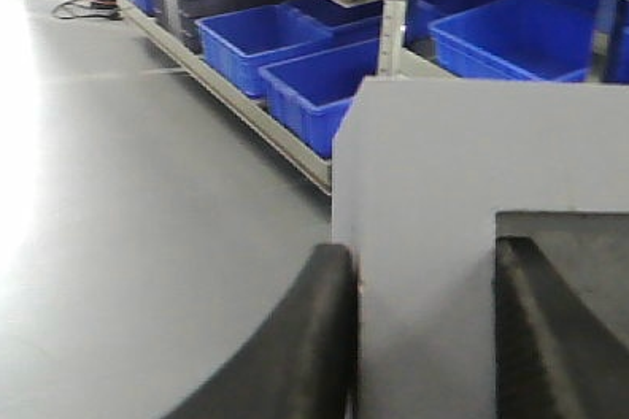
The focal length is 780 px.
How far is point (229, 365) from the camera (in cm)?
8.1
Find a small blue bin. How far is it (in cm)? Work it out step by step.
Position in the image: (254, 37)
Edges: (208, 61), (331, 37)
Span in the image = √((331 - 208)² + (61 - 37)²) = 125 px
True span ≈ 44.1 cm
Depth = focal length · true span / span in the image = 780 · 44.1 / 125 = 275.2 cm
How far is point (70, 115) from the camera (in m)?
2.725
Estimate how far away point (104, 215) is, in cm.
216.6
